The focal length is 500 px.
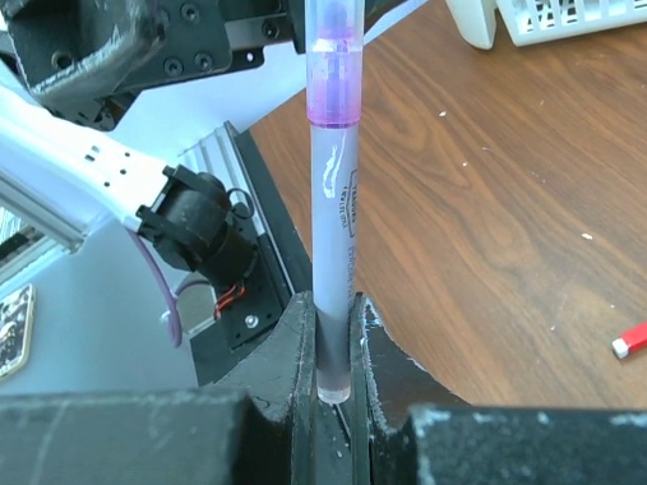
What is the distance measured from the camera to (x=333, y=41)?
0.103 meters

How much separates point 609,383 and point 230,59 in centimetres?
34.0

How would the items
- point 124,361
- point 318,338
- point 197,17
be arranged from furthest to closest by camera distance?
point 124,361 → point 197,17 → point 318,338

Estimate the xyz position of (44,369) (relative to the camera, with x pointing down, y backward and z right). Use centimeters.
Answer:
(16.9, -67.3, -37.2)

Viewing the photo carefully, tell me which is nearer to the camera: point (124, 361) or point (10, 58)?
point (10, 58)

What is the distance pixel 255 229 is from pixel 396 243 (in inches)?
7.52

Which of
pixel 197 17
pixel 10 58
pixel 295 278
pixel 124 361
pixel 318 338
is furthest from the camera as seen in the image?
pixel 124 361

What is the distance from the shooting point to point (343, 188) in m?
0.118

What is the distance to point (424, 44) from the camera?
0.669 meters

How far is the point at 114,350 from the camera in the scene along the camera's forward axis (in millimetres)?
624

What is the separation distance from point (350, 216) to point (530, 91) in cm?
49.3

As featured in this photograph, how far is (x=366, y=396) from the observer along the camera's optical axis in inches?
3.09

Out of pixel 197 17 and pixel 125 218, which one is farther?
pixel 125 218

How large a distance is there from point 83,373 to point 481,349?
48.7cm

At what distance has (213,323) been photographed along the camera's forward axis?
22.30 inches

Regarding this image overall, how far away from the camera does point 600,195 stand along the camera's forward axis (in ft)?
1.415

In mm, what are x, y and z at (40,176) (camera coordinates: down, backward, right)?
(-96, -738, -412)

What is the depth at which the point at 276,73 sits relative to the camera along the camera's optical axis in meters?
0.754

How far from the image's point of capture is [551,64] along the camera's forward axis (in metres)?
0.541

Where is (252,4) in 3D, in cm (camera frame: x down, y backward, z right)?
(-8.4, -17.7, -2.5)

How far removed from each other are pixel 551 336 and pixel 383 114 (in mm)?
354

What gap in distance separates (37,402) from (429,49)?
2.288ft
